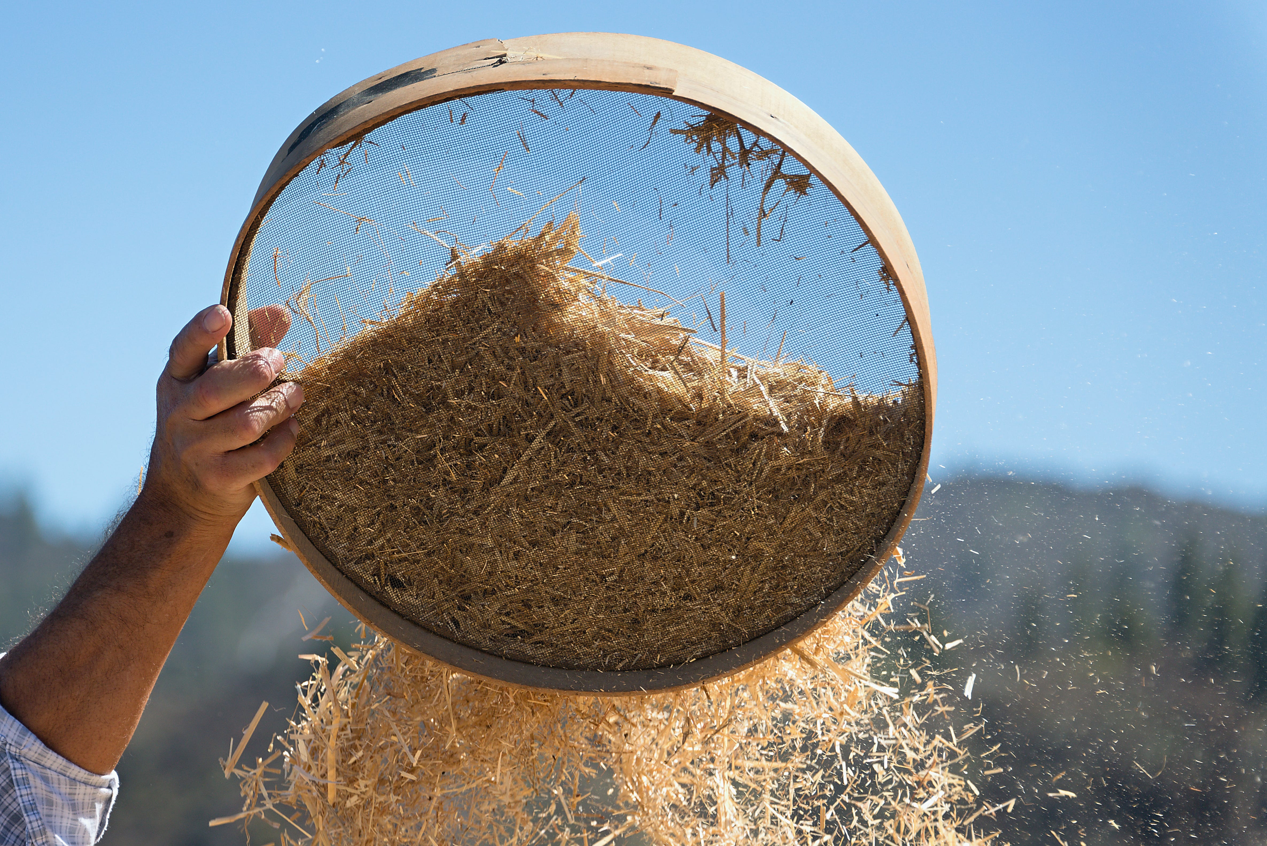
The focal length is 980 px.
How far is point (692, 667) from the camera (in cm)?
76.3
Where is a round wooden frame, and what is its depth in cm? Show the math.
Location: (596, 74)
Edges: (570, 33), (641, 687)
Size in the image = sqrt((641 - 570)^2 + (687 - 33)^2) = 658 px
True size ≈ 41.0 cm
Distance = focal length * true size / size in the image = 980 * 41.0 / 658 = 61.1 cm
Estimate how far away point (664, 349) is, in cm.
68.7
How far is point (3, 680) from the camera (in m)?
0.680
